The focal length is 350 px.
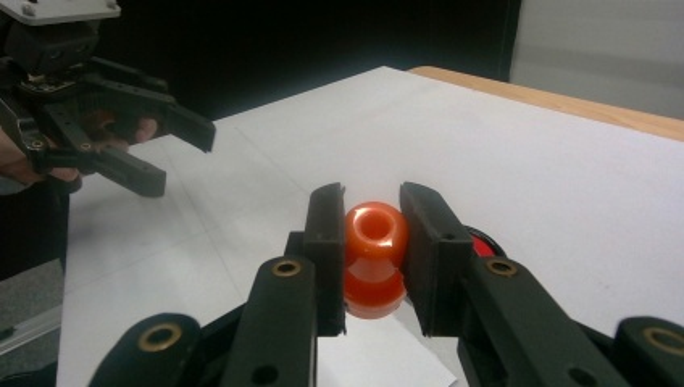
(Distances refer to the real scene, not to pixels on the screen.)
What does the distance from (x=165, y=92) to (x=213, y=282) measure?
0.518ft

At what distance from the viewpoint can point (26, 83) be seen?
216mm

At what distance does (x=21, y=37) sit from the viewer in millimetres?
198

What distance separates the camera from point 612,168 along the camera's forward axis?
29.8 cm

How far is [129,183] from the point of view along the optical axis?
0.222 meters

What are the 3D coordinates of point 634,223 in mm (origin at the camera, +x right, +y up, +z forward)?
(204, -21, 241)

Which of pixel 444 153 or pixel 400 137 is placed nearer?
pixel 444 153

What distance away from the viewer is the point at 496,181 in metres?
0.303

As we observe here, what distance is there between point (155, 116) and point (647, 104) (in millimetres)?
1664

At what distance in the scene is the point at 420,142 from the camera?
375 mm

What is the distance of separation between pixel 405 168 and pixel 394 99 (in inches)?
7.14

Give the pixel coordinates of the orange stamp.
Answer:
[373,258]

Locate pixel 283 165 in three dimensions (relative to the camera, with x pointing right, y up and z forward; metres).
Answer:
(-0.062, 0.029, 0.373)

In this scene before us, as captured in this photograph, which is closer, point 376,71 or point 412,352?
point 412,352

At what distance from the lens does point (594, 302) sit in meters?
0.197

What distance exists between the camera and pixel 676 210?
247mm

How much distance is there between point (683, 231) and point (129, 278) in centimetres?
38.8
